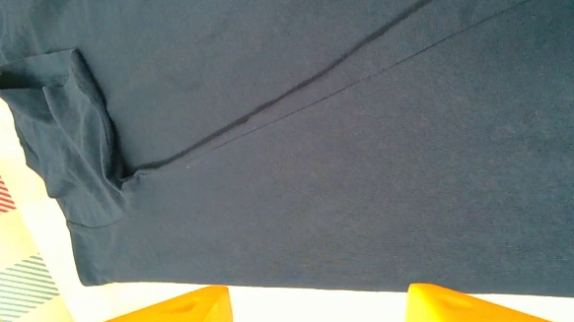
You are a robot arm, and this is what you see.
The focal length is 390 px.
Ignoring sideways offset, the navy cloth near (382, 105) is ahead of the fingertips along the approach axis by 109 millimetres.
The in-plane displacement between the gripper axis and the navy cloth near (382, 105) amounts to 32 millimetres to the right and 14 millimetres up.
